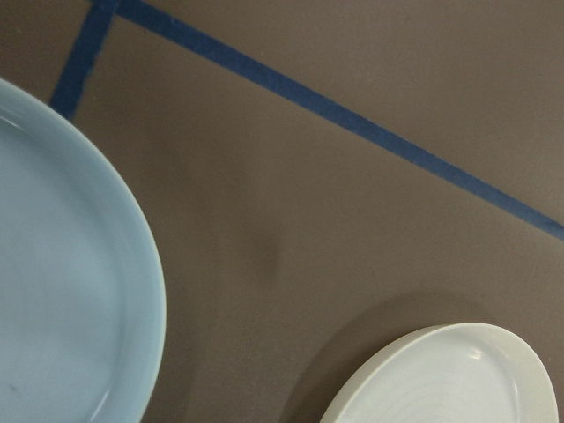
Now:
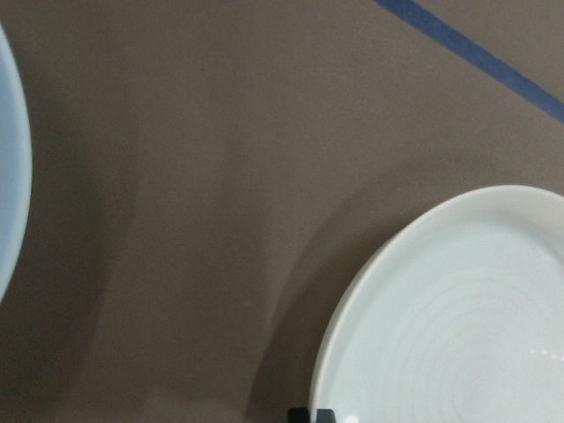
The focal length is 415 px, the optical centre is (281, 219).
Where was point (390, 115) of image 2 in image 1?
[399, 237]
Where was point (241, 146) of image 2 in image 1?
[289, 274]
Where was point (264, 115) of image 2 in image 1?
[306, 249]
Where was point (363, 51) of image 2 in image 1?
[380, 192]
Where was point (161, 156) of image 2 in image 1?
[233, 286]
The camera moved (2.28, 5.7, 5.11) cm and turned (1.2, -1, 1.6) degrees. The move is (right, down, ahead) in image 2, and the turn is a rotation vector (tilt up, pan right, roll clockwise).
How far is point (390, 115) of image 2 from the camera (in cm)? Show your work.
In image 1: (399, 237)
Lens distortion: small
Without the rotation = (399, 237) rotated by (-1.2, 1, -1.6) degrees = (408, 242)
Shift in y = 242 - 115 = 127 px
Pixels from centre = 242 - 219 = 23 px
Depth = (focal length × move down - pixels from centre × move ahead) / shift = (415 × 5.7 - 23 × 5.11) / 127 = (2365.5 - 117.53) / 127 = 2247.97 / 127 = 17.7 cm
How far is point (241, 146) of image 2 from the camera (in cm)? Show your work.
In image 1: (289, 274)
Lens distortion: small
Without the rotation = (289, 274) rotated by (-1.2, 1, -1.6) degrees = (298, 283)
Shift in y = 283 - 146 = 137 px
Pixels from centre = 283 - 219 = 64 px
Depth = (focal length × move down - pixels from centre × move ahead) / shift = (415 × 5.7 - 64 × 5.11) / 137 = (2365.5 - 327.04) / 137 = 2038.46 / 137 = 14.9 cm
